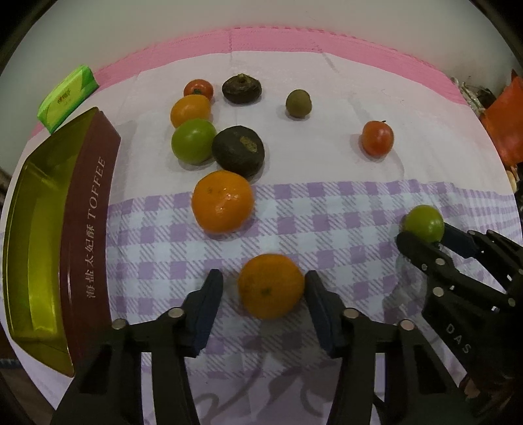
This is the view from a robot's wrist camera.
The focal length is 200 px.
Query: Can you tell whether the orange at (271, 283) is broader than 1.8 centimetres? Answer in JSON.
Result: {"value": true}
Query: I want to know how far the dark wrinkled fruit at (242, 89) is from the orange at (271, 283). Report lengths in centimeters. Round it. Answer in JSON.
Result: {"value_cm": 18}
